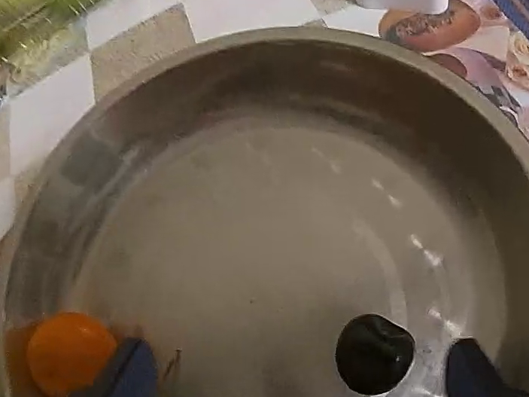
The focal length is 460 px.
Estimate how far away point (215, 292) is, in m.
0.19
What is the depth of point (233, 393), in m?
0.17
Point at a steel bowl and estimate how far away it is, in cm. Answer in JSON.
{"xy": [275, 186], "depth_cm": 19.8}
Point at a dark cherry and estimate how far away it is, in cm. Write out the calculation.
Pixel: (375, 352)
Edges: (338, 337), (405, 374)
Size in the image = √((405 - 338)² + (374 - 337)²) = 77 px
Real size ≈ 2.6 cm
Depth = focal length · real size / size in the image = 460 · 2.6 / 77 = 15.5 cm
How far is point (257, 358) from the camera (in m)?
0.18
